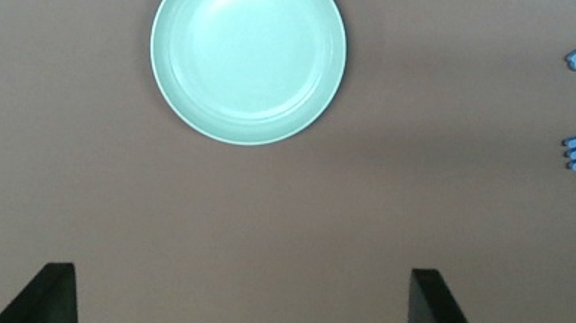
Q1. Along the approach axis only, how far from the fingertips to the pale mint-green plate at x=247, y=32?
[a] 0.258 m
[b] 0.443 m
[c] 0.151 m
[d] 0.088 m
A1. [b]

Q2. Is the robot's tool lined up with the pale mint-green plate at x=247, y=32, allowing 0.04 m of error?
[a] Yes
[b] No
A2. [b]

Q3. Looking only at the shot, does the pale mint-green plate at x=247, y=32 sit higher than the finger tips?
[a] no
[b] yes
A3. [b]

